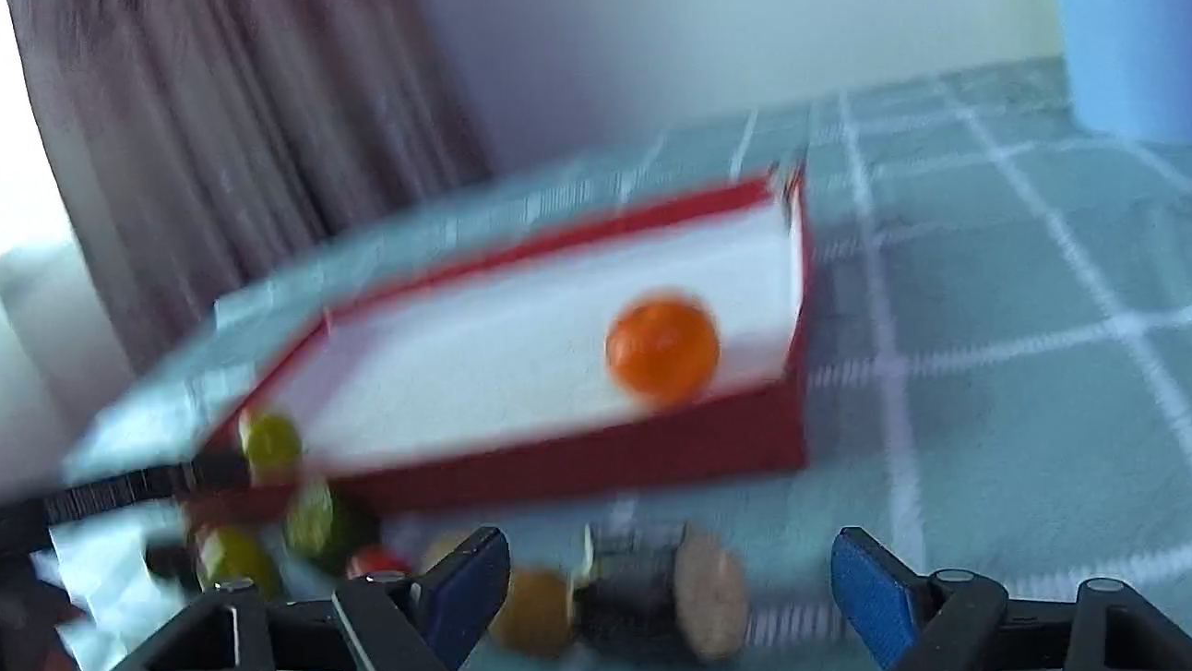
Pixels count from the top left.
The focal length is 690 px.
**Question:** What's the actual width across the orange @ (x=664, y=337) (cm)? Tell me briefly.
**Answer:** roughly 4.2 cm

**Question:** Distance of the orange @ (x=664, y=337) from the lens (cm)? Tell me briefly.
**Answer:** 24.9 cm, roughly.

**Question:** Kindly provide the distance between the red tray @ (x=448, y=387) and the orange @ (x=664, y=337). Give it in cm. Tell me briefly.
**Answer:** roughly 14.2 cm

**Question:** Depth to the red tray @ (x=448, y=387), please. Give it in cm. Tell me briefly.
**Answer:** Approximately 33.6 cm.

